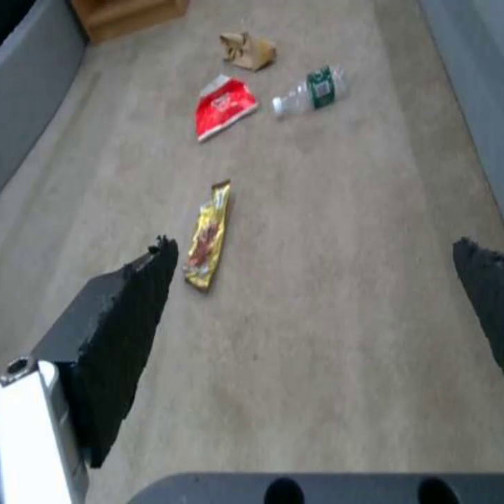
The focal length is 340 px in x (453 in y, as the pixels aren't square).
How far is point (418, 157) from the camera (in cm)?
66.8
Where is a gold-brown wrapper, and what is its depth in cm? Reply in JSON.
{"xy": [201, 267], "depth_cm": 64.0}
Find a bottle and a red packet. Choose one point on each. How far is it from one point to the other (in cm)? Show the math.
Bottle: at (324, 86), depth ≈ 78.9 cm
Red packet: at (226, 99), depth ≈ 86.3 cm
Offset across the image ≈ 24.1 cm
Depth offset = 86.3 - 78.9 = 7.4 cm
Total distance = √(offset across the image² + depth offset²) = √(24.1² + 7.4²) = 25.2 cm
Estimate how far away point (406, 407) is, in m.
0.453
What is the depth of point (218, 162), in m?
0.806
